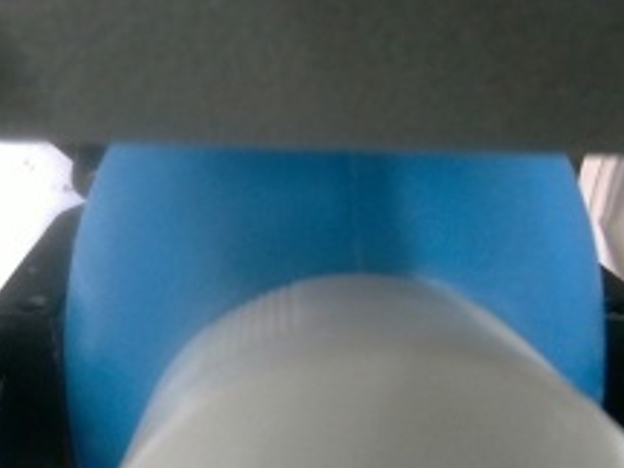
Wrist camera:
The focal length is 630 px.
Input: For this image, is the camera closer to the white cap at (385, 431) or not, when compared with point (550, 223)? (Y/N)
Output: Y
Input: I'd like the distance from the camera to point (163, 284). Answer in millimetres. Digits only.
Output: 81
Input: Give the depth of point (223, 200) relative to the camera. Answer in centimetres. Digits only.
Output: 8.1
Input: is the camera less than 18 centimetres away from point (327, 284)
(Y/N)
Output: Y
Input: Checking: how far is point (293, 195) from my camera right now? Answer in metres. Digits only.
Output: 0.080
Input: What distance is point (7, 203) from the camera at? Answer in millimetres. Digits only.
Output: 263
